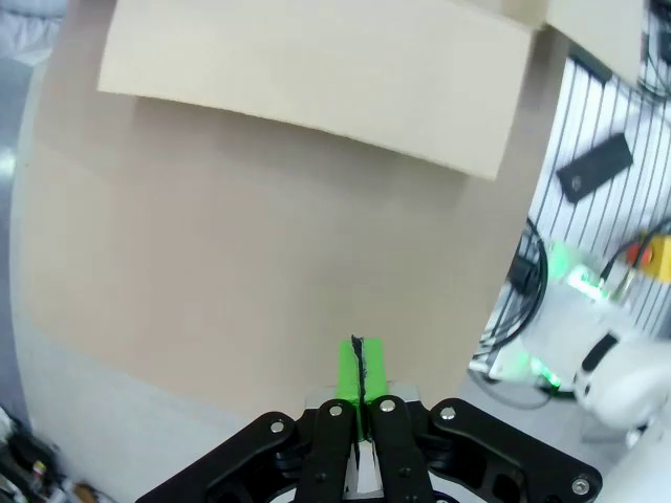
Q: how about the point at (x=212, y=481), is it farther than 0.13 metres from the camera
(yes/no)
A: no
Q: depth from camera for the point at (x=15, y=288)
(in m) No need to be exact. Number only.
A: 1.41
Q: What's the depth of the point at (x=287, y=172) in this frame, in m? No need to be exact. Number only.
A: 0.36
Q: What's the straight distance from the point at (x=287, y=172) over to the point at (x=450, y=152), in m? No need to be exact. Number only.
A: 0.17
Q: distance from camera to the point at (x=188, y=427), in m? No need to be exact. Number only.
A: 1.48
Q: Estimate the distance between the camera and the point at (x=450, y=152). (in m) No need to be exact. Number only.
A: 0.26
